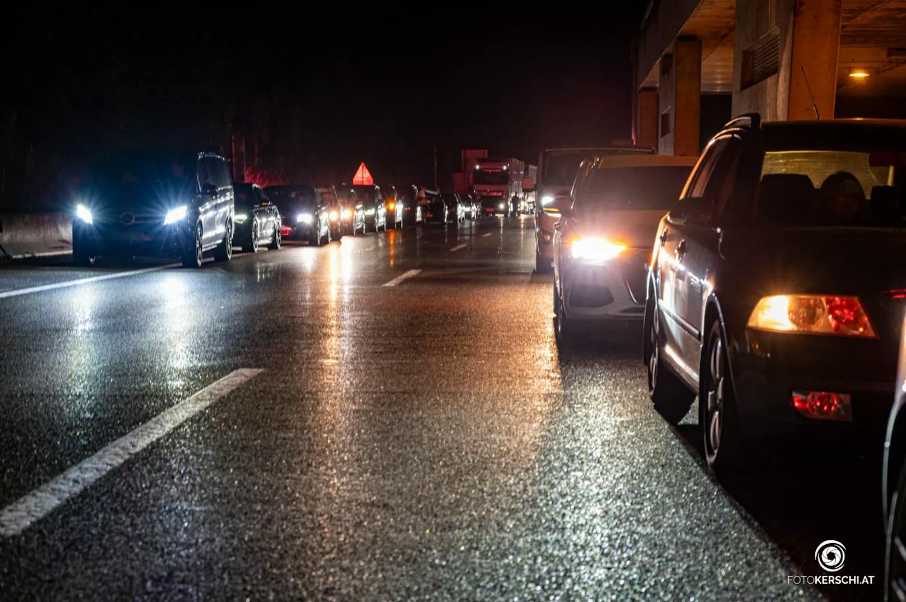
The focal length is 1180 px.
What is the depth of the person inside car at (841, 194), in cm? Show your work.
Opposite edges: (843, 171), (843, 225)
Actual span: about 29.0 cm
Span in pixels = 225 - 171 = 54 px
Distance from the camera = focal length * actual span / span in pixels = 1180 * 29.0 / 54 = 633.7 cm
